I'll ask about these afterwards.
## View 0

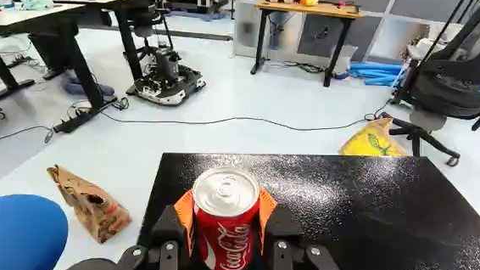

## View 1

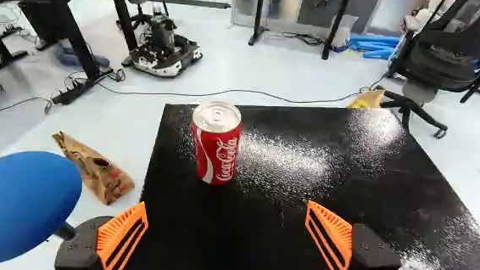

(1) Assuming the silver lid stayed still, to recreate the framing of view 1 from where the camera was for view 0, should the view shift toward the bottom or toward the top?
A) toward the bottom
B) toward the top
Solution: A
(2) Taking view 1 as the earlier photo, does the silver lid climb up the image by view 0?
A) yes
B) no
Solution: B
